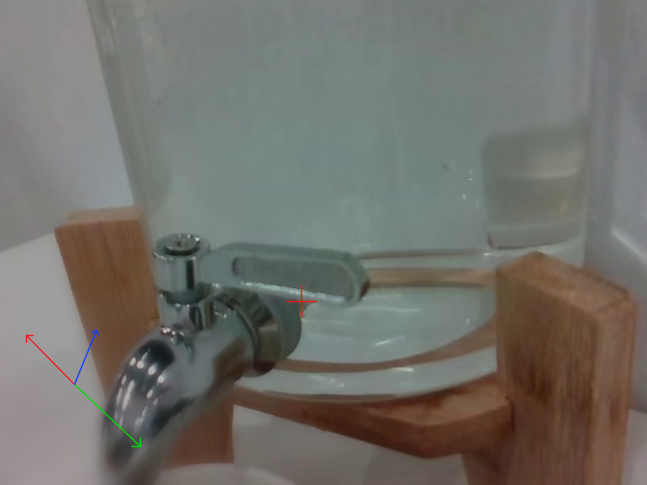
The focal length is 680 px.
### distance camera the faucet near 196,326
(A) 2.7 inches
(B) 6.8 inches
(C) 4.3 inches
B

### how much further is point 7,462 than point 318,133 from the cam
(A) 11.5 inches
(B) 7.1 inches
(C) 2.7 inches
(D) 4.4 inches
B

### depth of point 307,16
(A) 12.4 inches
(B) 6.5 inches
B

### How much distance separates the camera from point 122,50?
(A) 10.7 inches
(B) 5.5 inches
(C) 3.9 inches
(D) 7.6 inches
D

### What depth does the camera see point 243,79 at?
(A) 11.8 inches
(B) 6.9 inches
B

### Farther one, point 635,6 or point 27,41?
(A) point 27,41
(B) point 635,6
A

